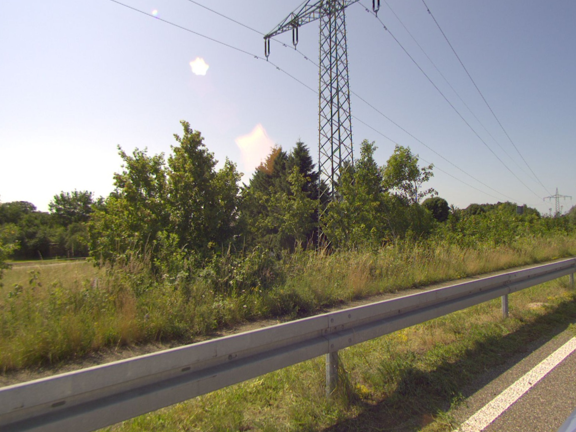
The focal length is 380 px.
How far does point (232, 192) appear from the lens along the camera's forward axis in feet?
38.8

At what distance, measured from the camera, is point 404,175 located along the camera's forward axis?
23.3 m

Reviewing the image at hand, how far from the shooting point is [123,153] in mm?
9300

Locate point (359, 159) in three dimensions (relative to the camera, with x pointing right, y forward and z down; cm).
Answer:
(444, 2349, -339)

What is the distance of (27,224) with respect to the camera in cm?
7687

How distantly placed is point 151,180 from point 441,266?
881cm

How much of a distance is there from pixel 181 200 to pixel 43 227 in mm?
86470

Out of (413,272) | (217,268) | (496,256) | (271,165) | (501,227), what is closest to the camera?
(217,268)

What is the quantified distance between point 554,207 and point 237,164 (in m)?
38.8

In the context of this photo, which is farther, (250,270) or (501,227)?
(501,227)

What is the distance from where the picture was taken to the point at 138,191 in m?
9.18

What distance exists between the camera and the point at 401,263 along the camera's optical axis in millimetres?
11174

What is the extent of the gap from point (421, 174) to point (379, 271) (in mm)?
15118

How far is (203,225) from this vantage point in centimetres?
937

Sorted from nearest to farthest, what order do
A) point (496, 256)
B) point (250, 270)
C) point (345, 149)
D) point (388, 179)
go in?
1. point (250, 270)
2. point (496, 256)
3. point (388, 179)
4. point (345, 149)

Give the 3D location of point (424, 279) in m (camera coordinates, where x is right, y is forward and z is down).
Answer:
(3.79, 10.51, 1.70)

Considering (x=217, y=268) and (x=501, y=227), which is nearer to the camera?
(x=217, y=268)

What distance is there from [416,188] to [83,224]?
61.6 feet

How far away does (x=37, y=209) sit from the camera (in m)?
75.2

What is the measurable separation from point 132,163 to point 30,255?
81.4 meters

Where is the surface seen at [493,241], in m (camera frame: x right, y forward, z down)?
(8.76, 16.05, 1.05)

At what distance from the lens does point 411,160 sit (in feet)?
74.3

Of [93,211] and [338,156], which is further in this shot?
[338,156]
